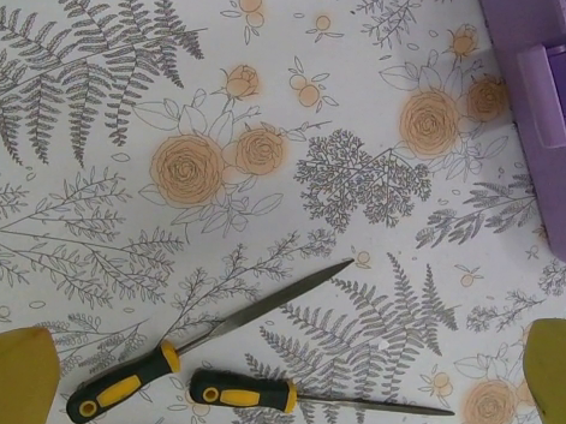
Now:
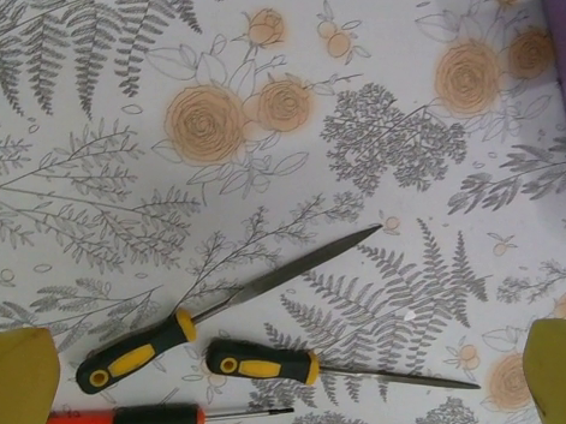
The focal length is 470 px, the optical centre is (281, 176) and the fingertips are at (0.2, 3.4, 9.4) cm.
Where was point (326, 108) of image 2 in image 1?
[299, 153]
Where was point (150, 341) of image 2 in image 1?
[137, 372]
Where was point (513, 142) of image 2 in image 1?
[475, 180]
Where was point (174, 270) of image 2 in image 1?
[159, 305]
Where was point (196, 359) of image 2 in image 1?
[181, 389]
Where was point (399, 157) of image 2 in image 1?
[368, 196]
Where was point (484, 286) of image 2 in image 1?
[454, 316]
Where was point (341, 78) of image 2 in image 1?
[312, 125]
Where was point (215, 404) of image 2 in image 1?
out of view
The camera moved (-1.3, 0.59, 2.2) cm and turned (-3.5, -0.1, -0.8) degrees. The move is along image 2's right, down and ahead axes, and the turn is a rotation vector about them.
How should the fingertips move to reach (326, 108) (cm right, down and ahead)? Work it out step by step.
Same point in image 1: (299, 153)
Lens distortion: small
Corrected for the turn = (299, 153) rotated by (3.5, 0.1, 0.8) degrees = (300, 124)
Disparity in x = 300 - 326 = -26 px
Pixels from centre = 300 - 281 = 19 px
Depth = (focal length · move right - pixels from centre · move ahead) / disparity = (470 · (-1.3) - 19 · 2.2) / (-26) = (-611 - 41.8) / (-26) = -652.8 / (-26) = 25.1 cm
Right of the camera = (x - centre x) · depth / focal length = (326 - 281) · 25.1 / 470 = 2.4 cm
Down from the camera = (y - centre y) · depth / focal length = (108 - 176) · 25.1 / 470 = -3.6 cm
Offset = (right, down, depth) - fingertips = (2.4, -3.6, 25.1) - (0.2, 3.4, 9.4) = (2.2, -7.0, 15.7) cm
Between the fingers? no
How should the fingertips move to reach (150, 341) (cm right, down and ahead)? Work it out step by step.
Same point in image 1: (137, 372)
Lens distortion: small, but the parallax is too slight for a reliable depth
Depth ≈ 23.3 cm
Right of the camera = (x - centre x) · depth / focal length = (150 - 281) · 23.3 / 470 = -6.5 cm
Down from the camera = (y - centre y) · depth / focal length = (341 - 176) · 23.3 / 470 = 8.2 cm
Offset = (right, down, depth) - fingertips = (-6.5, 8.2, 23.3) - (0.2, 3.4, 9.4) = (-6.7, 4.8, 13.9) cm
Between the fingers? no
